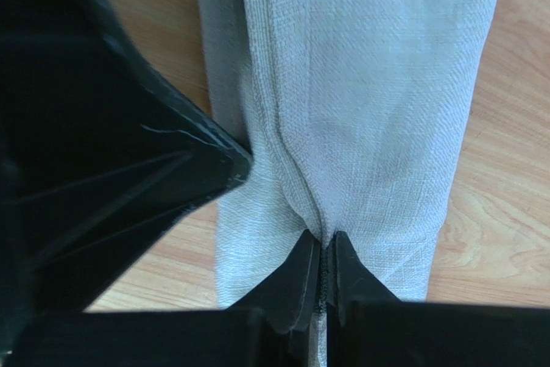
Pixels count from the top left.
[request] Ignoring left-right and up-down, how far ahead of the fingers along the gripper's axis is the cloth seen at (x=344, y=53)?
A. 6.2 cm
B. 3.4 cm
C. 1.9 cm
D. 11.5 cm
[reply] B.
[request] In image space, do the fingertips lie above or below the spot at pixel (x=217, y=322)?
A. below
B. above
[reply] B.
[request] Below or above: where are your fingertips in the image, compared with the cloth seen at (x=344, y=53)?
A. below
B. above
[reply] A.
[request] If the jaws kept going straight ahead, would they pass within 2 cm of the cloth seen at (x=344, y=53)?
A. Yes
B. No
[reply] B.
